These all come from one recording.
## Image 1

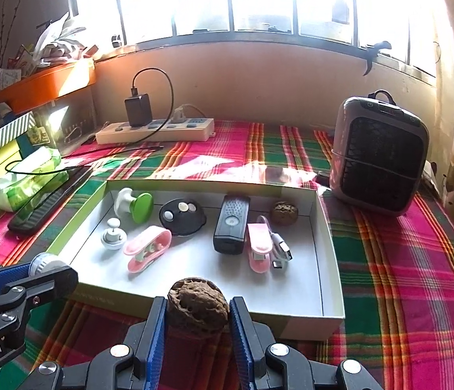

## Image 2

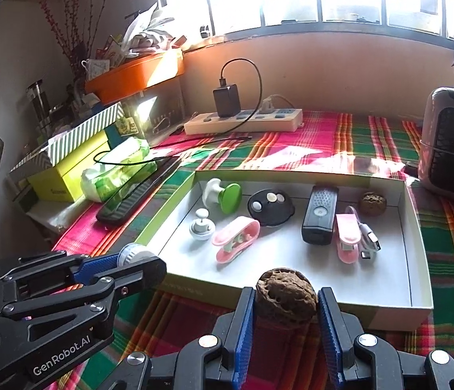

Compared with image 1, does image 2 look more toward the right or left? left
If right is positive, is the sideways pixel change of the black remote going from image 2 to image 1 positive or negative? negative
